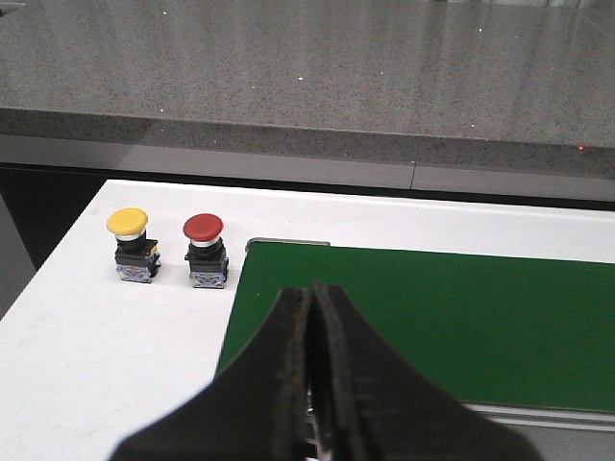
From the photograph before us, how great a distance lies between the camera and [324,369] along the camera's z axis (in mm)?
97

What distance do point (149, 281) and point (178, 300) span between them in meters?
0.04

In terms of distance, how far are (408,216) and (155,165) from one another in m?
0.35

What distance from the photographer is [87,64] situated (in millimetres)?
740

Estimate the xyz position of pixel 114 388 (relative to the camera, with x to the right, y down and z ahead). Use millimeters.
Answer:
(-166, 152, 409)

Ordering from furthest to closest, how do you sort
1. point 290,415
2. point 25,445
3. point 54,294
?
point 54,294
point 25,445
point 290,415

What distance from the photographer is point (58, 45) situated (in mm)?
806

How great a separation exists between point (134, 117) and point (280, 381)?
0.59 meters

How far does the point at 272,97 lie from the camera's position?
0.66 metres

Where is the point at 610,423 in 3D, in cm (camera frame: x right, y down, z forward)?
(20.9, 14.7, 32.9)

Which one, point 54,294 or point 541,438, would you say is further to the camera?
point 54,294

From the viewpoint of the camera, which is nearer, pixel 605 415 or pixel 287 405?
pixel 287 405

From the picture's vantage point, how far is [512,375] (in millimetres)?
346

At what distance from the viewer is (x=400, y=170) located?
617 millimetres

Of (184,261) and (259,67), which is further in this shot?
(259,67)

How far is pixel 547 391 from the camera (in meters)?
0.34

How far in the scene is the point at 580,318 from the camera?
38.8cm

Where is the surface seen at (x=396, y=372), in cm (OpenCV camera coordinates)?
(1.3, 2.5, 7.2)

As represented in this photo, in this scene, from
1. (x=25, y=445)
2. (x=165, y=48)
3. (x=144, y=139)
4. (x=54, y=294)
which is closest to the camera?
(x=25, y=445)

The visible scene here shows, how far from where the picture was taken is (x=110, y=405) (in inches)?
15.65

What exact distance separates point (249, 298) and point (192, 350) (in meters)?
0.09

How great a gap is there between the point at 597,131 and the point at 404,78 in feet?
0.88
